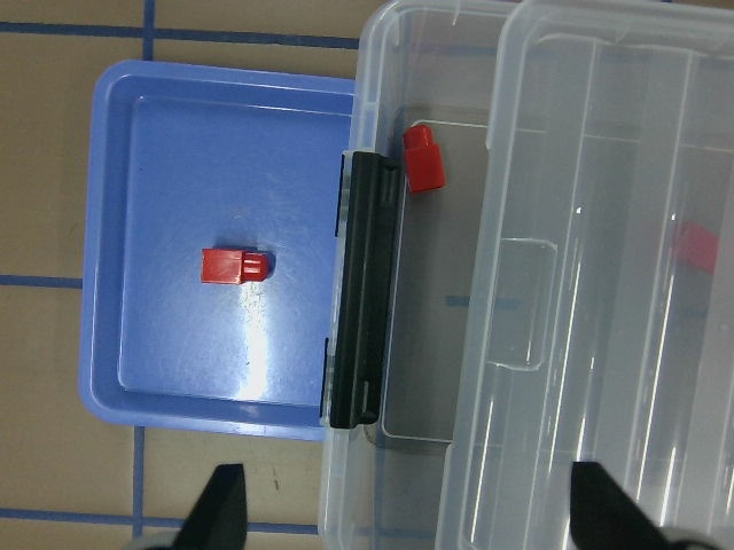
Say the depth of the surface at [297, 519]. ~528 millimeters
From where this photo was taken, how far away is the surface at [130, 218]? ~504 millimeters
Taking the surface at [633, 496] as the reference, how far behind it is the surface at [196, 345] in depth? ~182 millimeters
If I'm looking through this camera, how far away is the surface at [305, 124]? ~499 millimeters
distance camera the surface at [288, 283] ~509 millimeters
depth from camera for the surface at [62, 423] ~521 millimeters
